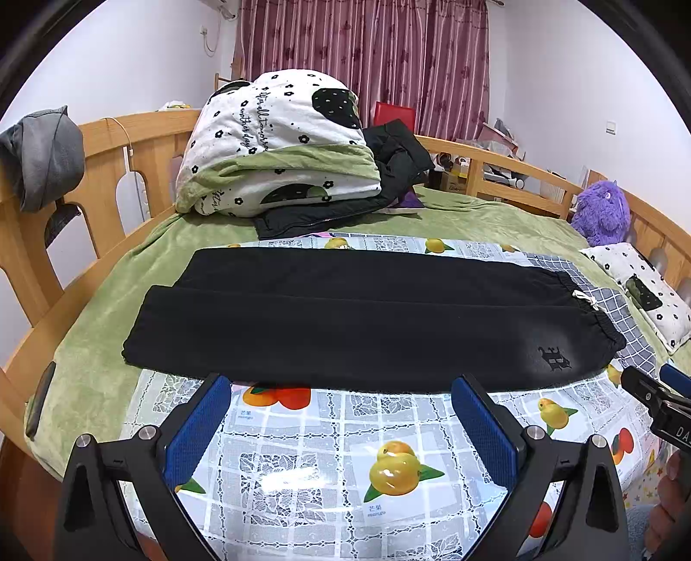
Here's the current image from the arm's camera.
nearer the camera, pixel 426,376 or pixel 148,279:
pixel 426,376
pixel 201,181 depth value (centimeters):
65
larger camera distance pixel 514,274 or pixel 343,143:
pixel 343,143
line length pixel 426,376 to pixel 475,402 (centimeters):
25
